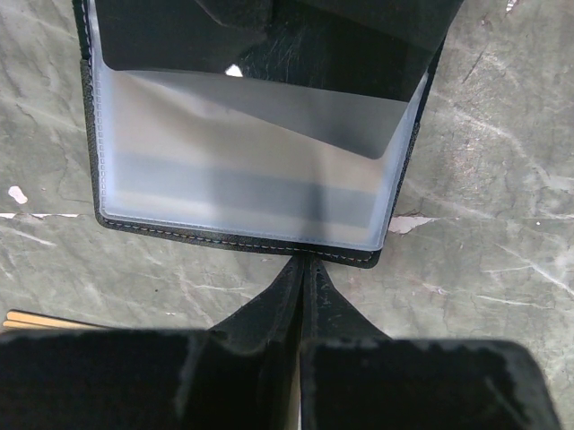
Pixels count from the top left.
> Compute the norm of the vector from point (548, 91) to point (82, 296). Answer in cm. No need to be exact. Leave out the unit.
19
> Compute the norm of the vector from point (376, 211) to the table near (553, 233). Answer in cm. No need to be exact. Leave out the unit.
7
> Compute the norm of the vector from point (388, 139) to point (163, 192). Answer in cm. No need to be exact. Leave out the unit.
7
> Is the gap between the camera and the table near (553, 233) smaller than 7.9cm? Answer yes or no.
no
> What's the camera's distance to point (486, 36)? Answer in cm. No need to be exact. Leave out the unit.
10
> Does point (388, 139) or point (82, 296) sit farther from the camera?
point (82, 296)
